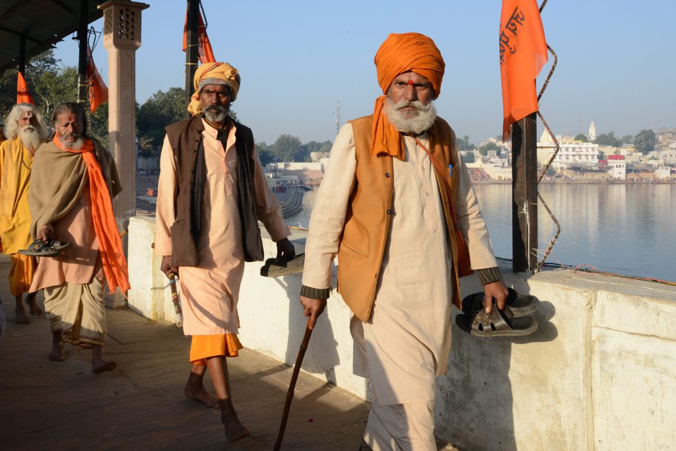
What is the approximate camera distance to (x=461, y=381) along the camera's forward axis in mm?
3252

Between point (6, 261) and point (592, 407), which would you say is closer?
point (592, 407)

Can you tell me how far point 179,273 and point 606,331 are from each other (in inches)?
86.3

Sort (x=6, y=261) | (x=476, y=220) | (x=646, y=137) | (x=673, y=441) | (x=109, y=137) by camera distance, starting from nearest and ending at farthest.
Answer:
(x=673, y=441)
(x=476, y=220)
(x=109, y=137)
(x=6, y=261)
(x=646, y=137)

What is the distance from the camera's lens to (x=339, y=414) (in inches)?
149

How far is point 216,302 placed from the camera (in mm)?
3643

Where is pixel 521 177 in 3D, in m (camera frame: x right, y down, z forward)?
(0.86, -0.22, 3.24)

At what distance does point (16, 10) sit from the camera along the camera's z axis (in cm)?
1172

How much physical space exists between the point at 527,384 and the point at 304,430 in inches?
48.3

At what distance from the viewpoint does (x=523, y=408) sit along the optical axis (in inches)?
116

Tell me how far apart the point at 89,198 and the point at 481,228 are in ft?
10.1

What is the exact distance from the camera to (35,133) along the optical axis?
614cm

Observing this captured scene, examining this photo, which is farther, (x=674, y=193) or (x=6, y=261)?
(x=674, y=193)

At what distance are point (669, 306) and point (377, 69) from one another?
1.41m

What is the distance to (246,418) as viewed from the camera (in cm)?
375

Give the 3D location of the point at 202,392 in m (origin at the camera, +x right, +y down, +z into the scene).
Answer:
(-0.79, 0.97, 3.99)

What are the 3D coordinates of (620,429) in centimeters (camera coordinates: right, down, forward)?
(106, 76, 258)

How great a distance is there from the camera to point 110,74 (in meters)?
7.30

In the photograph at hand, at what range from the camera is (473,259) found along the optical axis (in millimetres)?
2826

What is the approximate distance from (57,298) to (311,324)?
269 cm

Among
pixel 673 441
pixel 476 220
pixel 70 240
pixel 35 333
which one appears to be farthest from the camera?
pixel 35 333

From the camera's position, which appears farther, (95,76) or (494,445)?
(95,76)

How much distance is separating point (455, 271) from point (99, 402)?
242 centimetres
